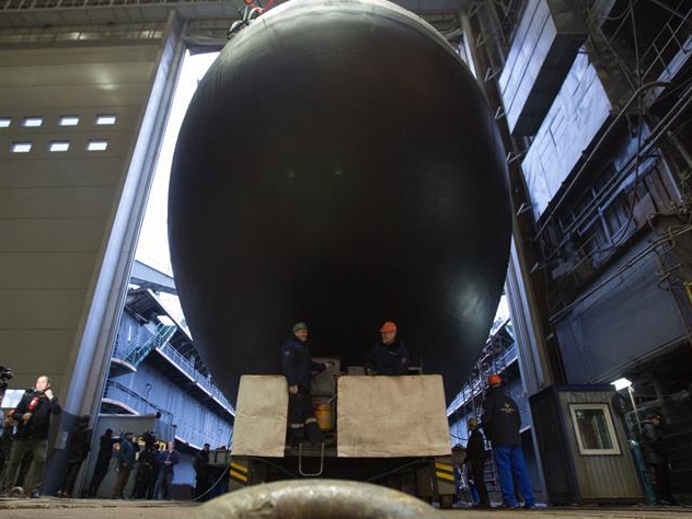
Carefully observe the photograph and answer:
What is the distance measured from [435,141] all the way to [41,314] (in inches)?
413

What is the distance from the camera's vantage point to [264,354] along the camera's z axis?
318 cm

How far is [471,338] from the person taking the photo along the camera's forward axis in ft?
12.2

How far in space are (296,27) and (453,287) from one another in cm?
216

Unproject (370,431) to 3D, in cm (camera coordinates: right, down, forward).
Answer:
(15, 110, 277)

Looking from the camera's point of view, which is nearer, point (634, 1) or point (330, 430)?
point (330, 430)

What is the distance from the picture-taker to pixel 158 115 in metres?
13.5

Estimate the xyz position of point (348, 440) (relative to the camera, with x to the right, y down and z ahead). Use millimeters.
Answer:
(14, 1145, 2749)

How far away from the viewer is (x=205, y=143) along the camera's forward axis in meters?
3.17

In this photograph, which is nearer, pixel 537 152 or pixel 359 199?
pixel 359 199

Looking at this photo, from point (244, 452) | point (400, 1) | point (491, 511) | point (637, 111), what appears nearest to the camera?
point (244, 452)

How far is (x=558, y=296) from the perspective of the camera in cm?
1290

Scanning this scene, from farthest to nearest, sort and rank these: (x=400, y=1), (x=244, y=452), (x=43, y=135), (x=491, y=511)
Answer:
(x=400, y=1) > (x=43, y=135) > (x=491, y=511) > (x=244, y=452)

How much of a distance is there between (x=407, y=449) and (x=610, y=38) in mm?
12562

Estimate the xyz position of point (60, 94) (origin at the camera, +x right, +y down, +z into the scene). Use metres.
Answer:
(-8.84, -5.09, 13.43)

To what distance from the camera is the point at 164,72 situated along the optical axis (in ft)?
47.0

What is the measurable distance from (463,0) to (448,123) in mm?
14867

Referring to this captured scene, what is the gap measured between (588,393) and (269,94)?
7094 millimetres

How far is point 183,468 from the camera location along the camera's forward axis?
68.6 feet

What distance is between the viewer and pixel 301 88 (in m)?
2.91

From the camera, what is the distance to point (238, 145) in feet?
9.89

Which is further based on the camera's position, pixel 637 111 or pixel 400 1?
pixel 400 1

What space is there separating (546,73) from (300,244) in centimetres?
1166
